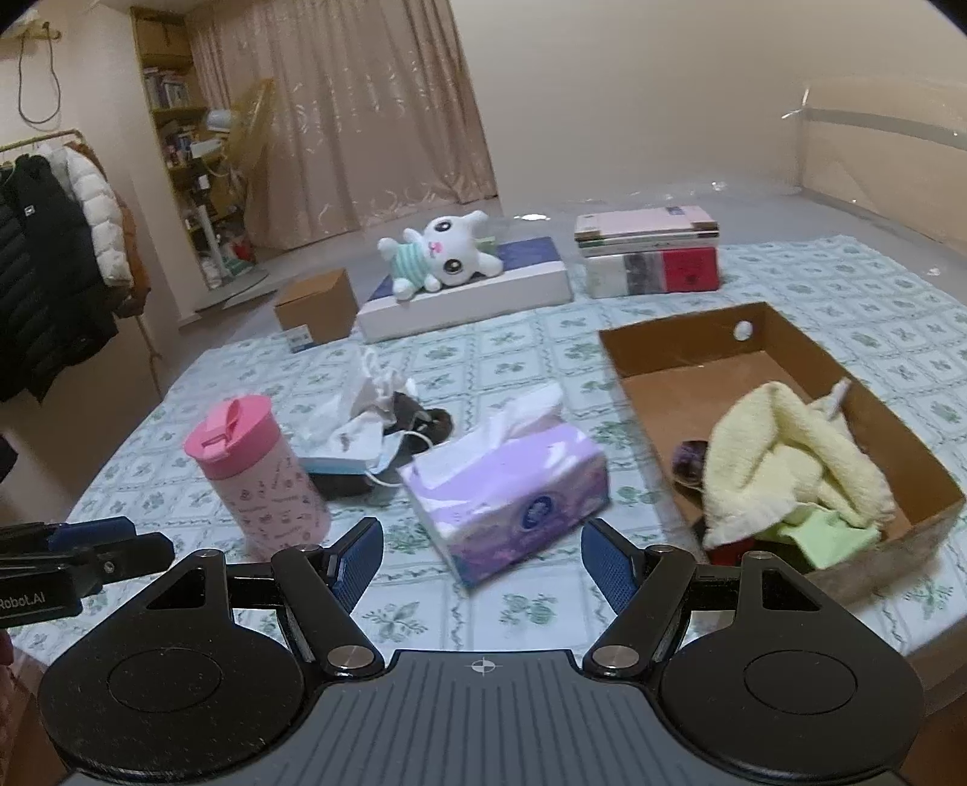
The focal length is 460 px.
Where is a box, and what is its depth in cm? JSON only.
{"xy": [693, 369], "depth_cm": 47.7}
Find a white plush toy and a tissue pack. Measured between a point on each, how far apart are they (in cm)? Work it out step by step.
White plush toy: pixel (438, 257), depth ≈ 70.0 cm
Tissue pack: pixel (538, 484), depth ≈ 31.0 cm
Offset in the image plane ≈ 32.4 cm
Depth offset = 70.0 − 31.0 = 39.0 cm
Distance = √(offset in the image plane² + depth offset²) = √(32.4² + 39.0²) = 50.7 cm
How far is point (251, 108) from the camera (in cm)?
138.3
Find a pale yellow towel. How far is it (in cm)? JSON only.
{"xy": [777, 457], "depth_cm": 30.0}
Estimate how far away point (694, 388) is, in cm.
45.2
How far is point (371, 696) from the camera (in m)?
0.05
